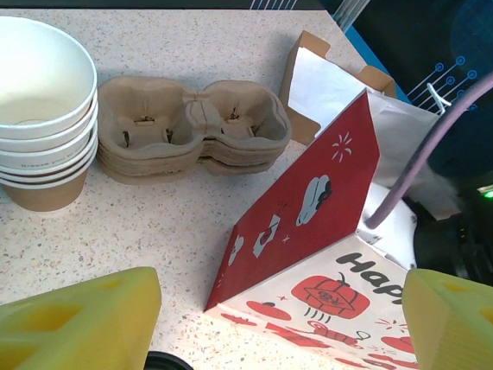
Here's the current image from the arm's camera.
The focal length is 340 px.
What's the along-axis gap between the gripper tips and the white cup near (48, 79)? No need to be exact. 17 centimeters
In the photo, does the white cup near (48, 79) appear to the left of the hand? yes
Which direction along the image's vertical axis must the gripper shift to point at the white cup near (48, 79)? up
